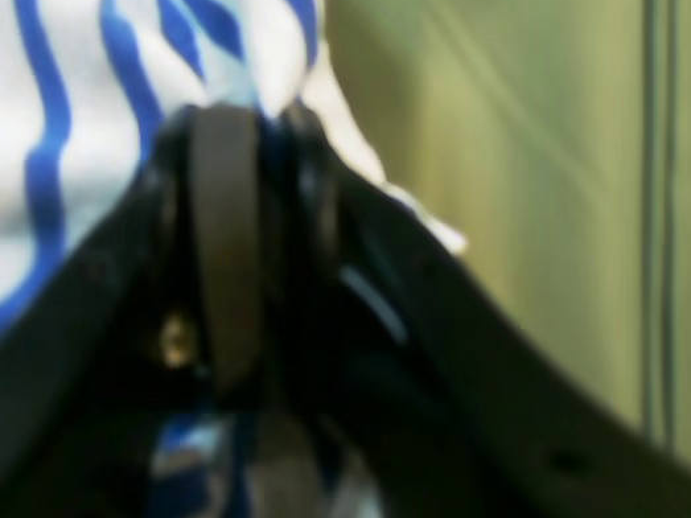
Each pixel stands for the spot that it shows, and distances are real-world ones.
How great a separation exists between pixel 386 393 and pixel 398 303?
1.1 cm

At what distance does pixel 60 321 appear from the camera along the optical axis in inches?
2.94

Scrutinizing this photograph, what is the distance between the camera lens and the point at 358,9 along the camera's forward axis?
17.2 centimetres

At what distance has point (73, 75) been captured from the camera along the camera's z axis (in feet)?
0.456

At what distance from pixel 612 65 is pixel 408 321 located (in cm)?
12.1

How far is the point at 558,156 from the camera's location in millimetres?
166

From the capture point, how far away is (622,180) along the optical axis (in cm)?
16.6

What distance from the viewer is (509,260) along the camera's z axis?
15.8 centimetres

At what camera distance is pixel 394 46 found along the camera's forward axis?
0.170 meters

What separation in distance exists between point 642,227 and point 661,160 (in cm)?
1.7

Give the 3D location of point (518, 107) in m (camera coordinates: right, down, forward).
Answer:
(0.039, -0.035, 0.169)

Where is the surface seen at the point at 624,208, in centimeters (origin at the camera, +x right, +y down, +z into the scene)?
(6.0, -1.1, 16.4)

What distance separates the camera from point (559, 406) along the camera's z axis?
68mm

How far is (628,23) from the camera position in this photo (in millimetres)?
178

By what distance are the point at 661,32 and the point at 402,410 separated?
0.453ft

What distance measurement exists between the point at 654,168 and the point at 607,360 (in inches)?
1.78

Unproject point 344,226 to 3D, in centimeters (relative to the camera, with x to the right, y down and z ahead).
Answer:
(0.0, -0.4, 9.7)

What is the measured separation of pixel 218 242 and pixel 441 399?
0.044 metres
